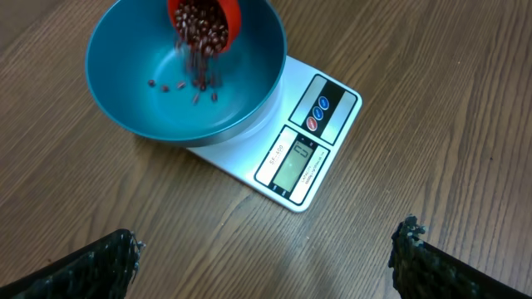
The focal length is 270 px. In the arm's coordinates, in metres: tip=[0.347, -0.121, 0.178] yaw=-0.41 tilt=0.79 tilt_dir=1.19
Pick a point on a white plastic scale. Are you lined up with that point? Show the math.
White plastic scale: pixel (278, 157)
Going straight down, the gripper lands at: (272, 245)
Error right in the picture: about 0.007 m
Error up in the picture: about 0.085 m
Picture right, in the arm's axes = (cos(yaw), sin(yaw)) = (cos(-0.41), sin(-0.41)) = (0.917, -0.399)
Picture up, in the arm's axes = (-sin(yaw), cos(yaw)) = (0.399, 0.917)
Move = error right * picture right + error up * picture up = 0.007 * (0.917, -0.399) + 0.085 * (0.399, 0.917) = (0.040, 0.075) m
New position = tip + move = (0.347, -0.121) + (0.040, 0.075) = (0.387, -0.046) m
Distance to move = sqrt(0.040^2 + 0.075^2) = 0.085 m
Lined up (within 0.02 m)? 0.085 >= 0.02, so no
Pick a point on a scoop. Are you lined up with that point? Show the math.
Scoop: pixel (235, 22)
Going straight down, the gripper lands at: (272, 245)
Error right in the picture: about -0.029 m
Error up in the picture: about 0.180 m
Picture right, in the arm's axes = (cos(yaw), sin(yaw)) = (cos(-0.41), sin(-0.41)) = (0.917, -0.399)
Picture up, in the arm's axes = (-sin(yaw), cos(yaw)) = (0.399, 0.917)
Move = error right * picture right + error up * picture up = -0.029 * (0.917, -0.399) + 0.180 * (0.399, 0.917) = (0.045, 0.177) m
New position = tip + move = (0.347, -0.121) + (0.045, 0.177) = (0.392, 0.056) m
Distance to move = sqrt(0.045^2 + 0.177^2) = 0.183 m
Lined up (within 0.02 m)? 0.183 >= 0.02, so no
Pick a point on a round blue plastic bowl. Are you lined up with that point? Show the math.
Round blue plastic bowl: pixel (131, 57)
Going straight down, the gripper lands at: (272, 245)
Error right in the picture: about -0.137 m
Error up in the picture: about 0.173 m
Picture right, in the arm's axes = (cos(yaw), sin(yaw)) = (cos(-0.41), sin(-0.41)) = (0.917, -0.399)
Picture up, in the arm's axes = (-sin(yaw), cos(yaw)) = (0.399, 0.917)
Move = error right * picture right + error up * picture up = -0.137 * (0.917, -0.399) + 0.173 * (0.399, 0.917) = (-0.057, 0.213) m
New position = tip + move = (0.347, -0.121) + (-0.057, 0.213) = (0.290, 0.092) m
Distance to move = sqrt((-0.057)^2 + 0.213^2) = 0.220 m
Lined up (within 0.02 m)? 0.220 >= 0.02, so no
